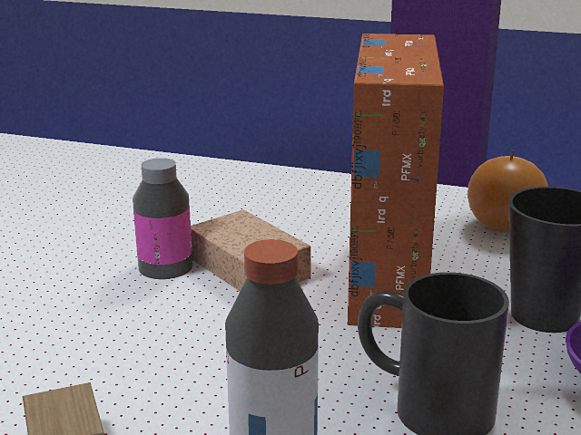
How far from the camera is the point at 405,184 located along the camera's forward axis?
0.643m

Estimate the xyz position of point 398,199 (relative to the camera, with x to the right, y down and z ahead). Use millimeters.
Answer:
(81, -13, 649)

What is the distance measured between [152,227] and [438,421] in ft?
1.030

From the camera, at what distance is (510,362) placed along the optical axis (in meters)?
0.649

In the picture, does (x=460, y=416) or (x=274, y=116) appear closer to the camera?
(x=460, y=416)

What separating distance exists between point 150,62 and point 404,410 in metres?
3.676

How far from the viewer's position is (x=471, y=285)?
1.914ft

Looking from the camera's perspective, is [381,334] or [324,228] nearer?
[381,334]

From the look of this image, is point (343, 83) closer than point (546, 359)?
No

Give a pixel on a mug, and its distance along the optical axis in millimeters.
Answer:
(444, 352), 537 millimeters

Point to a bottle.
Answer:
[271,347]

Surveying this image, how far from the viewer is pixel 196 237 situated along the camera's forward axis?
2.581ft

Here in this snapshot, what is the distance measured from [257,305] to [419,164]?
212 millimetres

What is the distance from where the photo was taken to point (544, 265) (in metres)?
0.659

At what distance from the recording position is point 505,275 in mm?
776

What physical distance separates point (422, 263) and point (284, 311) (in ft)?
0.712

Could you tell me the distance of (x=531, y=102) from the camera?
135.66 inches

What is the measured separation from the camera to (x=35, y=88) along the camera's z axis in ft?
12.032

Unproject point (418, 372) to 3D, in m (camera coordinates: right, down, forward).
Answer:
(0.082, 0.099, 0.554)
